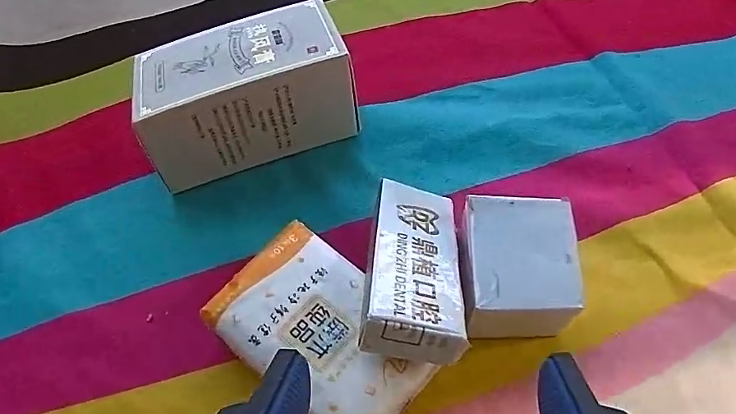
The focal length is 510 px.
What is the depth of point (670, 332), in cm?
19.7
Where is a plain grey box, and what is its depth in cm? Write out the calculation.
Pixel: (522, 264)
Opposite edges: (462, 268), (580, 263)
Apparent span = √((580 − 462)² + (268 − 263)²) = 118 px
True span ≈ 4.3 cm
Distance from the camera = focal length × true span ÷ apparent span = 510 × 4.3 ÷ 118 = 18.6 cm
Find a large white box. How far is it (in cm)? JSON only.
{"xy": [242, 96], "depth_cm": 19.3}
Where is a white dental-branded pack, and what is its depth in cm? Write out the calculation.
Pixel: (415, 277)
Opposite edges: (370, 266), (460, 278)
Apparent span = √((460 − 370)² + (278 − 266)²) = 91 px
True span ≈ 3.0 cm
Distance from the camera = focal length × true span ÷ apparent span = 510 × 3.0 ÷ 91 = 16.8 cm
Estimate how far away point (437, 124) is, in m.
0.249
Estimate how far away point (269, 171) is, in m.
0.230
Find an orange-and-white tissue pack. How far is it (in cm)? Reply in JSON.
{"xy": [324, 342], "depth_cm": 16.0}
